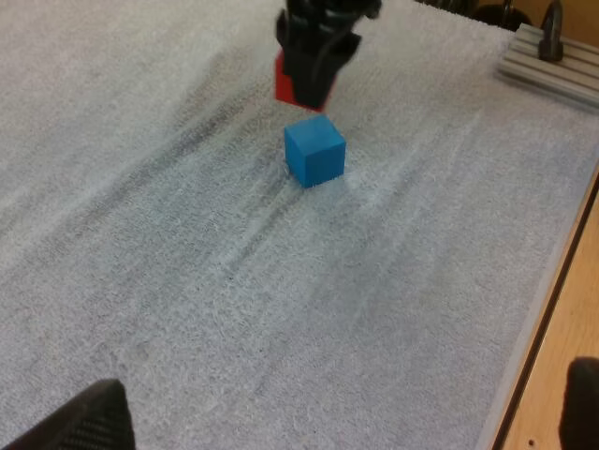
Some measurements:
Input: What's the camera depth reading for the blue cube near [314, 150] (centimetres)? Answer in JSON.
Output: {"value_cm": 43.7}
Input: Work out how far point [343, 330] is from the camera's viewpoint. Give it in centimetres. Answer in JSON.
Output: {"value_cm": 37.6}
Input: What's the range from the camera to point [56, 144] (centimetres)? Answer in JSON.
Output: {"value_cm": 45.6}
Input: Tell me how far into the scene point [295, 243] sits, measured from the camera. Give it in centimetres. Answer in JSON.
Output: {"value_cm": 41.8}
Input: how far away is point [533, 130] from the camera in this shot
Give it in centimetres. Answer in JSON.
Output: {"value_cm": 50.8}
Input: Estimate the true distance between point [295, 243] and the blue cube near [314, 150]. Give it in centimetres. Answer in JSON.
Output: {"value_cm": 7.5}
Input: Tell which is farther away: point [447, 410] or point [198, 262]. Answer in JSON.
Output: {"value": "point [198, 262]"}
